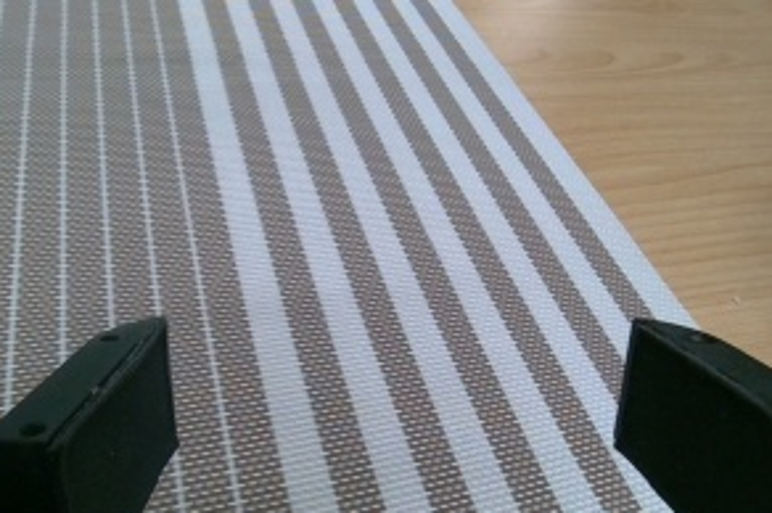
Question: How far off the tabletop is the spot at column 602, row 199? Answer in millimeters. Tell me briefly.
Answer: Measured up from the tabletop, the spot at column 602, row 199 is at 0 mm.

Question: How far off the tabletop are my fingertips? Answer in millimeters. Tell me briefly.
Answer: The fingertips are 44 mm off the tabletop.

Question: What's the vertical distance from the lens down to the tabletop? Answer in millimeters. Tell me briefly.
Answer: The lens's height over the tabletop is 134 mm.

